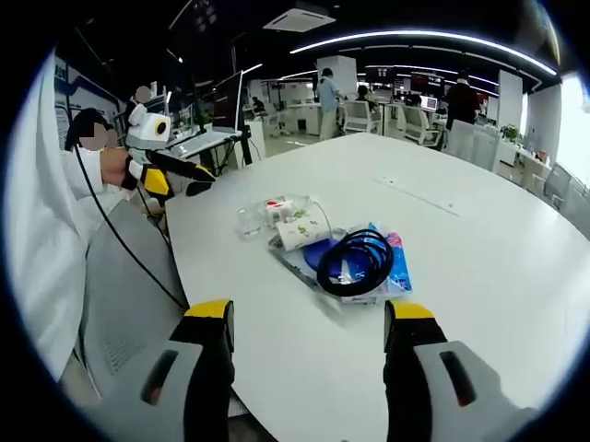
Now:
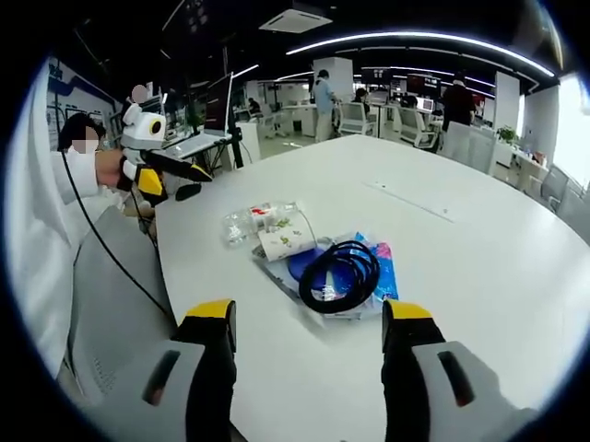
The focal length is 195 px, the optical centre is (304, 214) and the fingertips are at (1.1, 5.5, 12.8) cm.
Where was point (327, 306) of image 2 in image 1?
[345, 289]
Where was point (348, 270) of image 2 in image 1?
[364, 257]
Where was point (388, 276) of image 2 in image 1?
[400, 264]
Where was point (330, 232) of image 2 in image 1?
[343, 224]
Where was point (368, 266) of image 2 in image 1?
[382, 253]
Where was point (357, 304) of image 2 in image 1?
[373, 287]
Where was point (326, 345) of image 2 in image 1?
[342, 328]
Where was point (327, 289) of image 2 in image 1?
[343, 276]
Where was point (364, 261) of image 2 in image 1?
[379, 249]
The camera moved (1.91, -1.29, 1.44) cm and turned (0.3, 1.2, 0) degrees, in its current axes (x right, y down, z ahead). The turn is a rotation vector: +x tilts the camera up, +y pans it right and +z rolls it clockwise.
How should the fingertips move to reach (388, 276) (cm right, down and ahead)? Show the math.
In image 1: (400, 264)
Lens distortion: too large to triangulate
Depth ≈ 25.5 cm
Right of the camera ≈ 12.2 cm
Down from the camera ≈ 9.1 cm
From the fingertips = (right, down, depth) - fingertips = (12.2, 9.1, 25.5) - (1.1, 5.5, 12.8) = (11.1, 3.6, 12.7) cm
Would closing now pinch that exact spot? no
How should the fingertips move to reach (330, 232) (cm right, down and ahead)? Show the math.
In image 1: (343, 224)
Lens distortion: small
Without the rotation = (343, 224) rotated by (-0.3, -1.2, 0) degrees = (339, 225)
Parallax in x = 339 - 330 = 9 px, too small to triangulate
Depth ≈ 39.2 cm
Right of the camera = (x - centre x) * depth / focal length = (330 - 304) * 39.2 / 195 = 5.2 cm
Down from the camera = (y - centre y) * depth / focal length = (232 - 214) * 39.2 / 195 = 3.6 cm
From the fingertips = (right, down, depth) - fingertips = (5.2, 3.6, 39.2) - (1.1, 5.5, 12.8) = (4.1, -1.9, 26.4) cm
Would closing now pinch that exact spot? no
